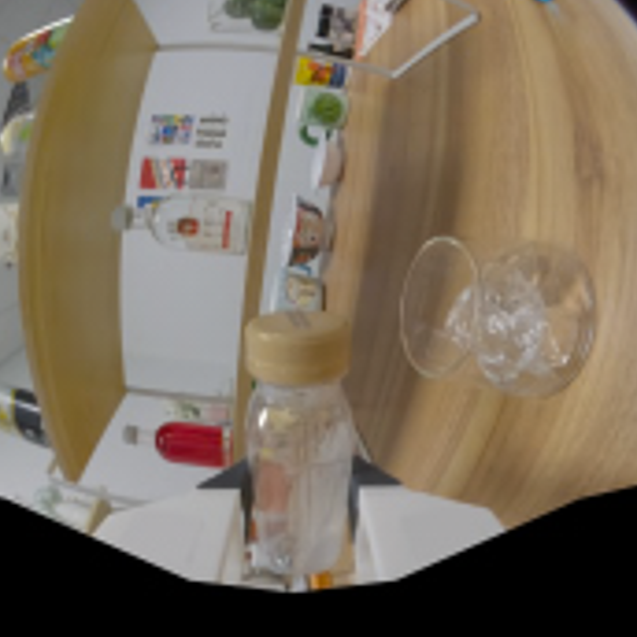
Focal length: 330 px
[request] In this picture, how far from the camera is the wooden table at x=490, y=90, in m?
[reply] About 0.173 meters from the camera.
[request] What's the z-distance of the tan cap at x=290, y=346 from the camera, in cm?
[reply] The tan cap at x=290, y=346 sits about 8.9 centimeters away.
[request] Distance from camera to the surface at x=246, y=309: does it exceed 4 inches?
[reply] yes
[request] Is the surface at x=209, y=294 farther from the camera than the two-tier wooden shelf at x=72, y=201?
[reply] yes
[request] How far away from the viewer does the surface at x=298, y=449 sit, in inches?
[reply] I'd say 3.8 inches.
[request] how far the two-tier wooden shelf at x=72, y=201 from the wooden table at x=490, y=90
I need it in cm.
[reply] Somewhere around 35.3 centimeters.
